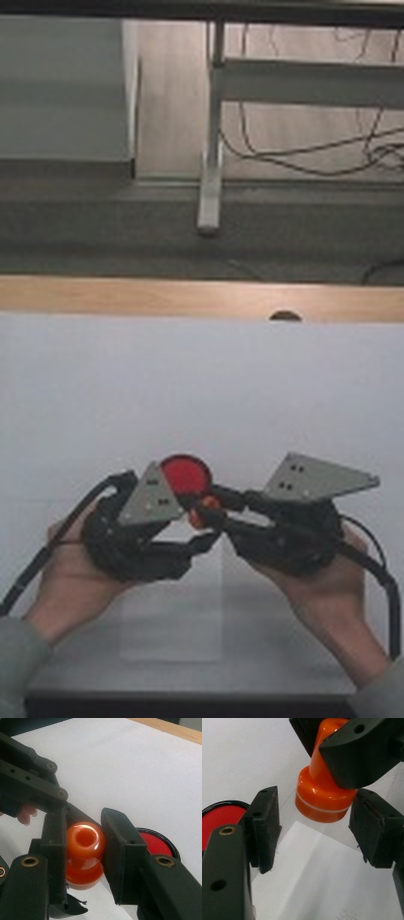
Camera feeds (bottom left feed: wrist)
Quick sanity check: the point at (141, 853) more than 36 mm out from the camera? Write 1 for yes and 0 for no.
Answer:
1
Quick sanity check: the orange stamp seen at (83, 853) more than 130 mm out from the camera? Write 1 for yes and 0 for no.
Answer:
0
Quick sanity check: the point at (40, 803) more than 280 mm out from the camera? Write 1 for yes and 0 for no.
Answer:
0
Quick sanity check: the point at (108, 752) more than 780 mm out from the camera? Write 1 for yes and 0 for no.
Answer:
0
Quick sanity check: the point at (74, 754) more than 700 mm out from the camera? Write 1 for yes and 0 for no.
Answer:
0
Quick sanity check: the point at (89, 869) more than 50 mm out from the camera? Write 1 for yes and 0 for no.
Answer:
1
